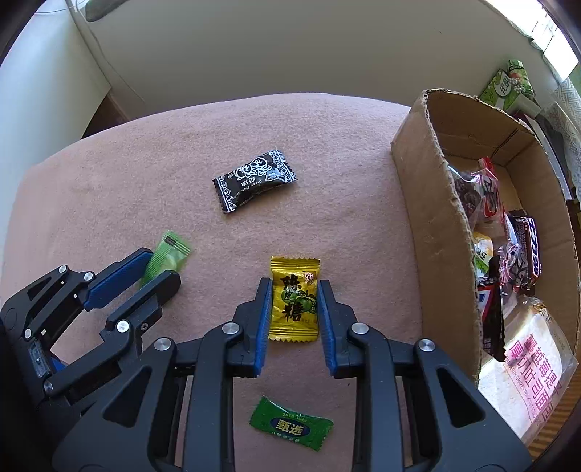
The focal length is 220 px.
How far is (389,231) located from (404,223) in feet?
0.043

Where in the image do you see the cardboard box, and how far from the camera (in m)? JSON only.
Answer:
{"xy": [432, 203], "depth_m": 0.097}

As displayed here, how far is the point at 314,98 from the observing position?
0.169 meters

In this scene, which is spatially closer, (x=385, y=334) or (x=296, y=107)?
(x=385, y=334)

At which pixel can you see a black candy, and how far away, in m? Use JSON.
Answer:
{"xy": [254, 180], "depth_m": 0.136}

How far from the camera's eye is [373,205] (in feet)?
0.456

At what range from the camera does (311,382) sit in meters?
0.107

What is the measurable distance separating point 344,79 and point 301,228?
1.865 feet

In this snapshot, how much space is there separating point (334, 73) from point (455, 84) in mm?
404

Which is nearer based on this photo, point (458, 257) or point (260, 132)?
point (458, 257)

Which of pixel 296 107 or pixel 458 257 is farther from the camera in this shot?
pixel 296 107

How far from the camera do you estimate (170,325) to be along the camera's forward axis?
116 millimetres

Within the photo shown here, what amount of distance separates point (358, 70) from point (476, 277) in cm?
61.2

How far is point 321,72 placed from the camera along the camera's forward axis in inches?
19.01

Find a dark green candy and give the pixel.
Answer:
(291, 428)

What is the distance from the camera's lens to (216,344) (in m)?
0.066

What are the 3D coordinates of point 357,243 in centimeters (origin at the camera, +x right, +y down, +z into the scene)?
(4.0, 0.9, 13.2)

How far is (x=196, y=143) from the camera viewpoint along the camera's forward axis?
15.5 cm

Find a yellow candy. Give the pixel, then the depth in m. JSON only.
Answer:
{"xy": [295, 300], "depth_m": 0.112}

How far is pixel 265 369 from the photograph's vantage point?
0.110 meters

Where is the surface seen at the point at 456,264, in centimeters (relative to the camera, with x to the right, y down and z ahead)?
(7.1, 1.5, 7.7)
